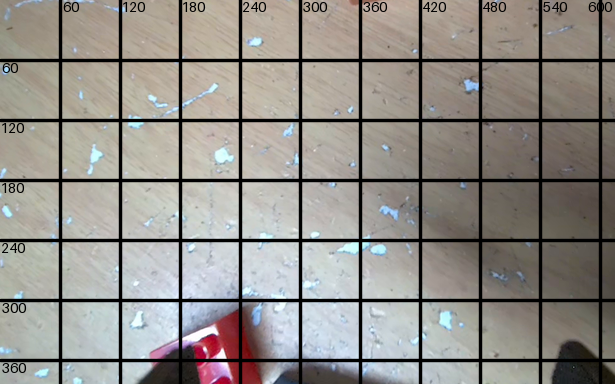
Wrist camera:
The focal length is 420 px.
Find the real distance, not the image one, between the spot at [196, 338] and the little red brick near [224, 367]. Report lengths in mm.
15
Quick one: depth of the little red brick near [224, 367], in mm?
182
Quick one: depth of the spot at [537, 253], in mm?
163
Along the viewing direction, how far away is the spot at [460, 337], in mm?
173
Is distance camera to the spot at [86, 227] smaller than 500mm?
yes
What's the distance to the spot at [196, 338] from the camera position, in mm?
185
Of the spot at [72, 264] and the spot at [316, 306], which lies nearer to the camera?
spot at [316, 306]
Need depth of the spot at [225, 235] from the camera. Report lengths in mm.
203
